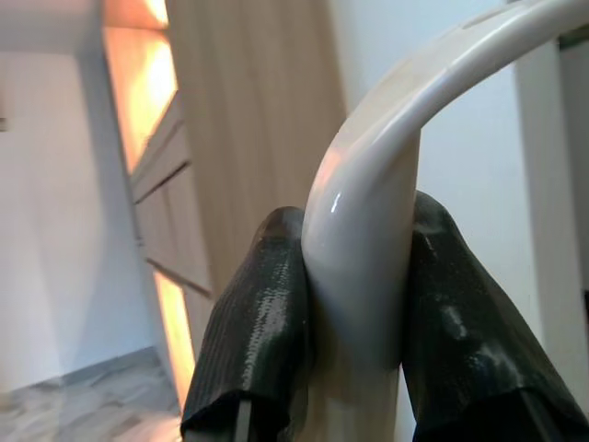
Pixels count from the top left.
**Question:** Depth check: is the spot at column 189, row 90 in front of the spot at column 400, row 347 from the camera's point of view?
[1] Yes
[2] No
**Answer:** 2

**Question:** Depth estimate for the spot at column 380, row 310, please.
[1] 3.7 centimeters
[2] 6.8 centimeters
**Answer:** 2

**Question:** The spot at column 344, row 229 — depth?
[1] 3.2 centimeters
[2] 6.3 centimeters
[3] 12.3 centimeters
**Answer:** 2

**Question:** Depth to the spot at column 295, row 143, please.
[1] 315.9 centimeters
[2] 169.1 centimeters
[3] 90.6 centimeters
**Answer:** 3

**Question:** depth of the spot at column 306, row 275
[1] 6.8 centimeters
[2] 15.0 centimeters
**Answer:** 1

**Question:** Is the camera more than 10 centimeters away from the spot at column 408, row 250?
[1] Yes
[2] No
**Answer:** 2

